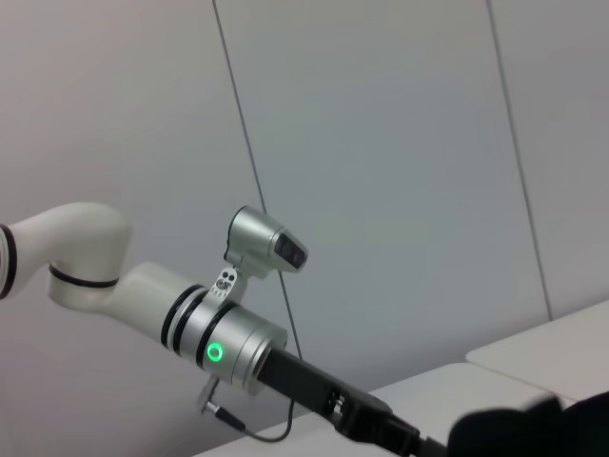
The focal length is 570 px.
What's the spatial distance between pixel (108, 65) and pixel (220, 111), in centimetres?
approx. 15.0 centimetres
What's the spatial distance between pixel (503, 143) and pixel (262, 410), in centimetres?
approx. 54.0 centimetres
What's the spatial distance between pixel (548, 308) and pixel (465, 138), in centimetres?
approx. 30.7 centimetres
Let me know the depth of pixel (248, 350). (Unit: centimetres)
approx. 46.9 centimetres
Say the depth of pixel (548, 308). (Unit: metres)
approx. 0.931 metres
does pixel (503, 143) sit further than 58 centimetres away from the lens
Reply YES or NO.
YES
